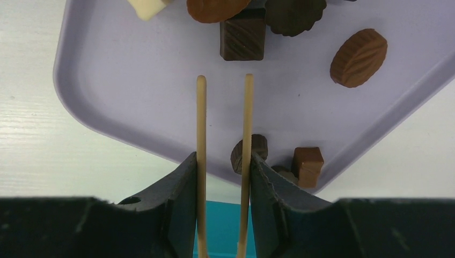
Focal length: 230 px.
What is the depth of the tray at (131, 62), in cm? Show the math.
Real size ≈ 24.7 cm
Edge pixels: (59, 96), (431, 96)
Size in pixels = 431 - 59 = 372 px
Depth = focal length * real size / size in pixels = 230 * 24.7 / 372 = 15.3 cm
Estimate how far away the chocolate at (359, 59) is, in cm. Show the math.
Real size ≈ 2.6 cm
Edge pixels: (343, 43), (373, 73)
Size in pixels = sqrt((373 - 343)^2 + (73 - 43)^2) = 42 px
Depth = focal length * real size / size in pixels = 230 * 2.6 / 42 = 14.2 cm
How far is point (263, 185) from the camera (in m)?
0.093
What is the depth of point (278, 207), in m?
0.065
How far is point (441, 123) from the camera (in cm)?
18.9
